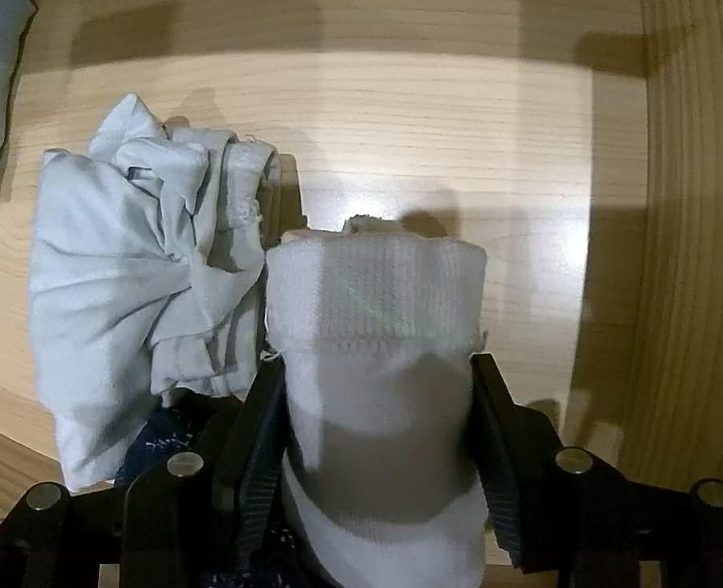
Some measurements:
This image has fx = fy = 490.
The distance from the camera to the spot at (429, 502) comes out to 9.9 cm.
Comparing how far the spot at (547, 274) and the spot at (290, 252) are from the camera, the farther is the spot at (547, 274).
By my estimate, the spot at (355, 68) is 15.1 cm from the camera.
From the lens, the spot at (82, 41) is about 16.7 cm away.
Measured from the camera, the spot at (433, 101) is 14.9 cm away.
